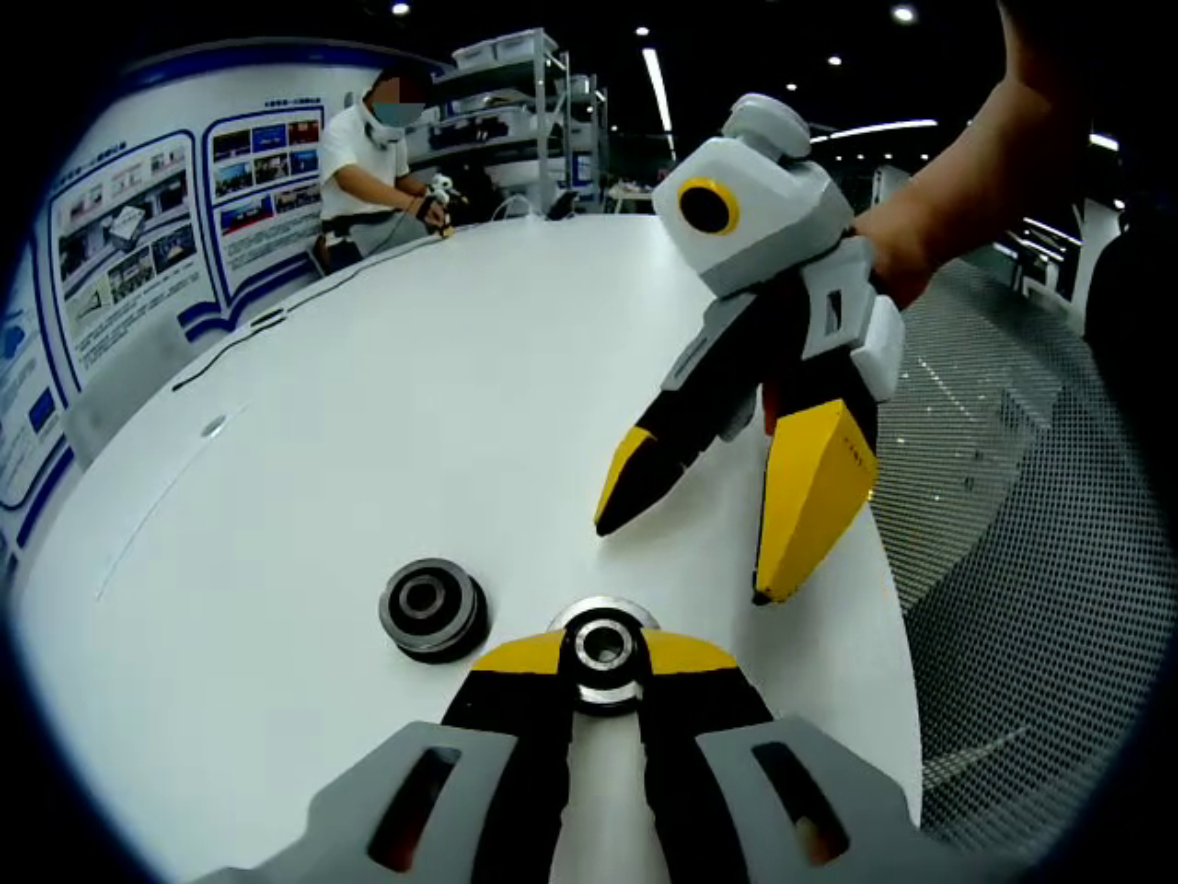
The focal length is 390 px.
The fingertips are 0.026 m off the table.
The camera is 0.145 m above the table.
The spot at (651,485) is 0.022 m above the table.
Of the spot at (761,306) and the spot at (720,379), the spot at (720,379) is lower.
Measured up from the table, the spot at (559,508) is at 0.000 m.
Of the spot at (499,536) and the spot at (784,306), the spot at (784,306) is higher.
